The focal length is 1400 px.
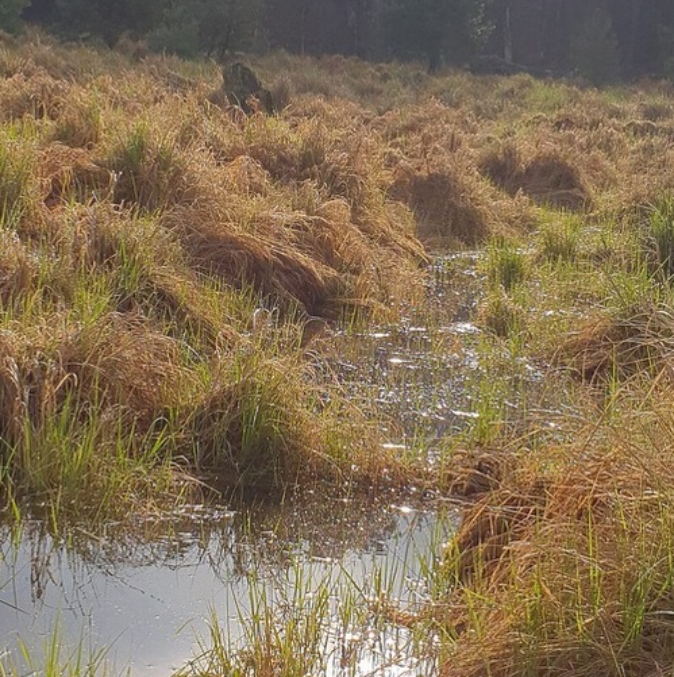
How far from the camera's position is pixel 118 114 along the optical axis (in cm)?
1008

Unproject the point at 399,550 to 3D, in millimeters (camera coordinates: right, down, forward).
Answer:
(195, 670, 4481)

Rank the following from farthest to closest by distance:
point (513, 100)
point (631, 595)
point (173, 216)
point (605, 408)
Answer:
point (513, 100) > point (173, 216) > point (605, 408) > point (631, 595)

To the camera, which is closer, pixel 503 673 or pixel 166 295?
pixel 503 673

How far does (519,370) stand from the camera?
6.46 m

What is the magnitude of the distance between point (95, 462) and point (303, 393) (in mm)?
1021

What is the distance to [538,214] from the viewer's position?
11.3 metres

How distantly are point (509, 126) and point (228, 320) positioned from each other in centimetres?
1059

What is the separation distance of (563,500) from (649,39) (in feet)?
142

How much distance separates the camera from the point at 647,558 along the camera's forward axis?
3.24 m

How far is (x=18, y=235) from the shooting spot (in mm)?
6940

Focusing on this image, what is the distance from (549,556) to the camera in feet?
11.5

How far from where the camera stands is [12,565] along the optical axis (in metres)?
4.16

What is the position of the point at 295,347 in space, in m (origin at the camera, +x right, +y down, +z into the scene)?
(-0.19, 0.04, 6.43)

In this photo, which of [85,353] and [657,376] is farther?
[85,353]

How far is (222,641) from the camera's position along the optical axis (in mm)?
3627

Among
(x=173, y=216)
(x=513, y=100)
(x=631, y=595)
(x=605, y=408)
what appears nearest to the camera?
(x=631, y=595)

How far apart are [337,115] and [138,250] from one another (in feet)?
26.2

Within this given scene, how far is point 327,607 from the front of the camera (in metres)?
3.92

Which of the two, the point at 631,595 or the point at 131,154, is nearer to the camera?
the point at 631,595

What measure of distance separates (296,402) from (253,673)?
196cm

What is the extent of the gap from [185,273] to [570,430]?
9.09 ft

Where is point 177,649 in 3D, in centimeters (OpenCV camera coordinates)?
(-42, 81, 369)
